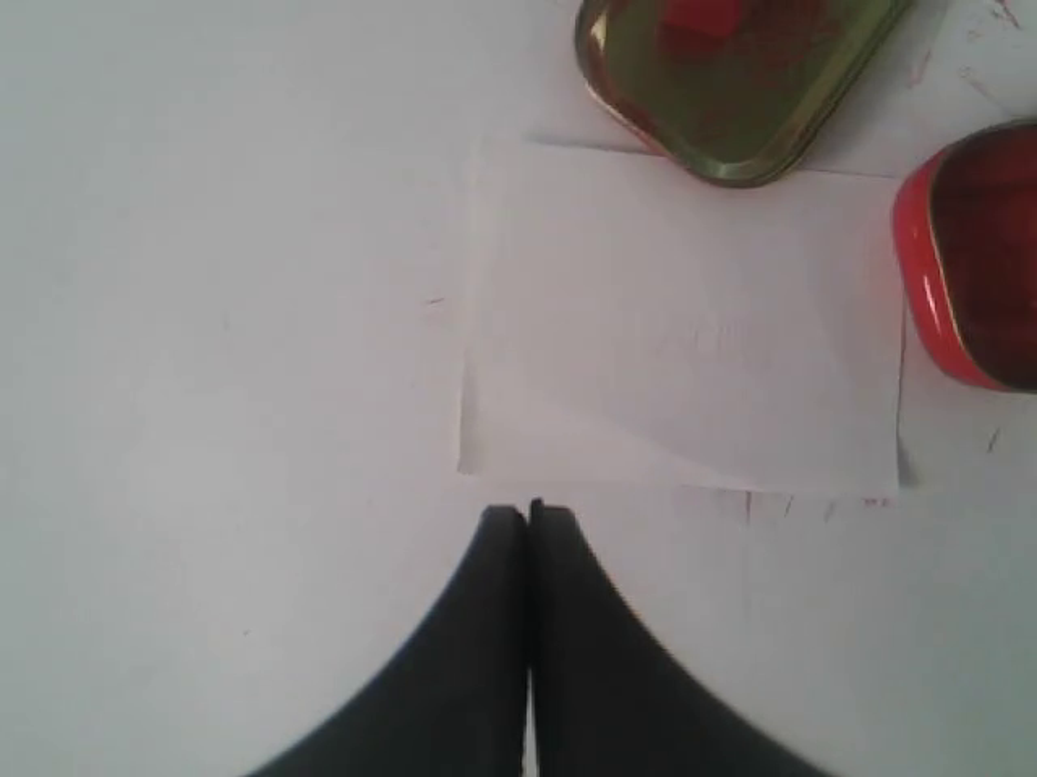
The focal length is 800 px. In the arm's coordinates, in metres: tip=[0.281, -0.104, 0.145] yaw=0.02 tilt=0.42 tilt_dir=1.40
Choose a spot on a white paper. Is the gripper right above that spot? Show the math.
White paper: at (674, 331)
Spot straight below the gripper: (486, 476)
Offset right in the image ~ 0.061 m
Offset up in the image ~ 0.046 m
Image right, in the arm's axes = (cos(yaw), sin(yaw)) = (cos(0.02), sin(0.02)) = (1.000, 0.020)
Image up, in the arm's axes = (-sin(yaw), cos(yaw)) = (-0.020, 1.000)
Move = offset right * image right + offset up * image up = 0.061 * (1.000, 0.020) + 0.046 * (-0.020, 1.000) = (0.060, 0.047) m
Target = tip + move = (0.281, -0.104) + (0.060, 0.047) = (0.341, -0.057) m
Distance to move = sqrt(0.060**2 + 0.047**2) = 0.076 m
Lined up (within 0.02 m)? 0.076 >= 0.02, so no
